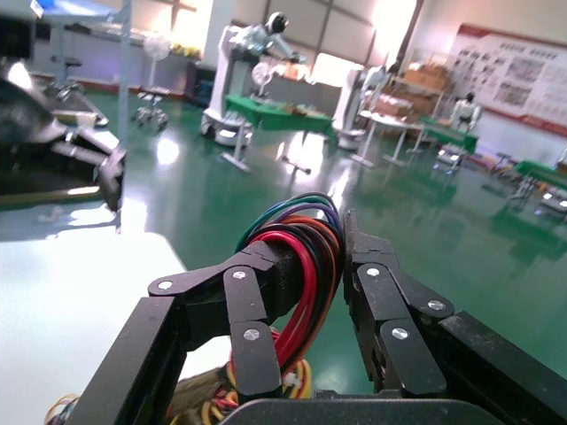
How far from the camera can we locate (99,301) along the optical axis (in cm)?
90.6

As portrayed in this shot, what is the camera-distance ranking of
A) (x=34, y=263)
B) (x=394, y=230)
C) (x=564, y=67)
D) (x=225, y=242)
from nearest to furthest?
(x=34, y=263) → (x=225, y=242) → (x=394, y=230) → (x=564, y=67)

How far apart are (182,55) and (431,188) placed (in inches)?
137.89

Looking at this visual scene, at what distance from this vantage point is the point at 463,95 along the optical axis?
624.4 cm

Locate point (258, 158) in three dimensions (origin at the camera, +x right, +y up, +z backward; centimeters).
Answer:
(-25.7, 56.5, -405.9)

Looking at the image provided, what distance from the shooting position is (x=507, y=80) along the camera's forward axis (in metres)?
5.765

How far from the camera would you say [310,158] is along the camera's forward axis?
14.759ft

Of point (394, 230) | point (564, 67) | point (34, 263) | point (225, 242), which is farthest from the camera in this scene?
point (564, 67)

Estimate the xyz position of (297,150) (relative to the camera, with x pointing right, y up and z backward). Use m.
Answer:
(0.168, 0.728, -4.595)

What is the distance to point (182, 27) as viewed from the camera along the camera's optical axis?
4.823m

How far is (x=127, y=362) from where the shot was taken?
82 mm

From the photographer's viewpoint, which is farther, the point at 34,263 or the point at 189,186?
the point at 189,186

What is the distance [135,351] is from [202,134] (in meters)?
4.308

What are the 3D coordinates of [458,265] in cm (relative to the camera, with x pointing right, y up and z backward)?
(142.9, -43.1, -305.6)

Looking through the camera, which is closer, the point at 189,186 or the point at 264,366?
the point at 264,366

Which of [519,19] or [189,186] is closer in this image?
[189,186]

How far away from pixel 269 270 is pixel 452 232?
385.2 cm

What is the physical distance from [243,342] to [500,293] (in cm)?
321.6

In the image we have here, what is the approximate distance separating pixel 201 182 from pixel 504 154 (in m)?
5.091

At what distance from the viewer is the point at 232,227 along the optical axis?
8.552 feet

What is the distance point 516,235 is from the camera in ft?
12.674

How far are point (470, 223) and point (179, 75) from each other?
390.9 cm

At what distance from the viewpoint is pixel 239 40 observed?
12.553 feet
